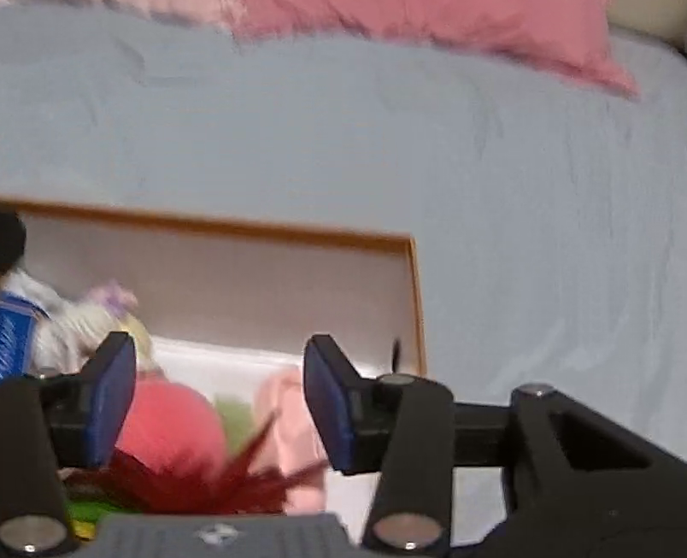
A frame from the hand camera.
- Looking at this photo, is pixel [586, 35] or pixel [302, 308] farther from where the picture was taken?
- pixel [586, 35]
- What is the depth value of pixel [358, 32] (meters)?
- 1.004 m
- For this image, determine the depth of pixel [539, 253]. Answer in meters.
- 0.597 m
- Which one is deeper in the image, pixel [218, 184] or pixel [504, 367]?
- pixel [218, 184]
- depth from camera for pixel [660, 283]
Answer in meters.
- 0.580 m
